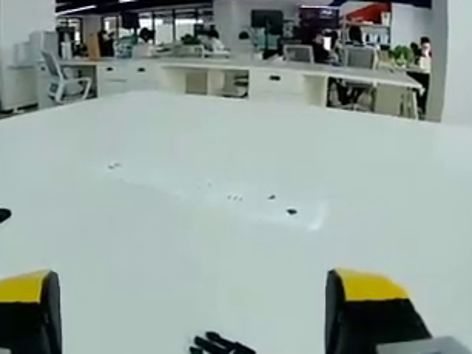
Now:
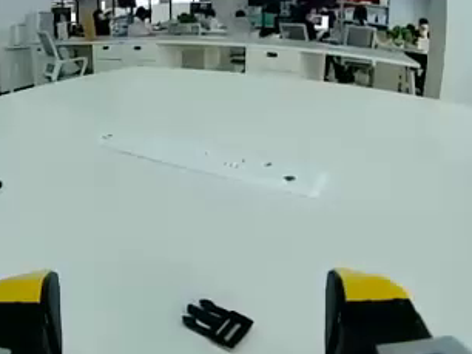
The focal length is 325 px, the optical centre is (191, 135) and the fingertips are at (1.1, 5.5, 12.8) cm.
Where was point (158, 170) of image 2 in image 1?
[162, 201]
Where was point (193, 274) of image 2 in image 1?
[198, 307]
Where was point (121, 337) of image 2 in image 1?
out of view
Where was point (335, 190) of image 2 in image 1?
[335, 221]
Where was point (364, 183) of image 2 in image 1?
[364, 213]
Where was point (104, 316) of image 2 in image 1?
[111, 345]
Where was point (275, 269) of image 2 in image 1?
[277, 301]
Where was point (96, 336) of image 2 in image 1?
out of view
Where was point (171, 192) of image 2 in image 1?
[177, 225]
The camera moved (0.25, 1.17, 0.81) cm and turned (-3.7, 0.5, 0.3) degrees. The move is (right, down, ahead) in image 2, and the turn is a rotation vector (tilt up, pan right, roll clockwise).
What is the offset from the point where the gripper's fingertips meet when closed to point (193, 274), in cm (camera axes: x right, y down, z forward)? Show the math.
In image 1: (198, 307)
Lens distortion: too large to triangulate
Depth ≈ 17.9 cm
Right of the camera ≈ 0.1 cm
Down from the camera ≈ 8.2 cm
Offset = (right, down, depth) − fingertips = (0.1, 8.2, 17.9) − (1.1, 5.5, 12.8) = (-1.0, 2.7, 5.1) cm
Between the fingers? no
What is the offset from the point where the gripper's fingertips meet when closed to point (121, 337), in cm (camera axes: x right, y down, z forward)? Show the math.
In image 1: out of view, so can't triangulate
Depth ≈ 13.4 cm
Right of the camera ≈ -3.5 cm
Down from the camera ≈ 9.9 cm
Offset = (right, down, depth) − fingertips = (-3.5, 9.9, 13.4) − (1.1, 5.5, 12.8) = (-4.6, 4.4, 0.6) cm
Between the fingers? no
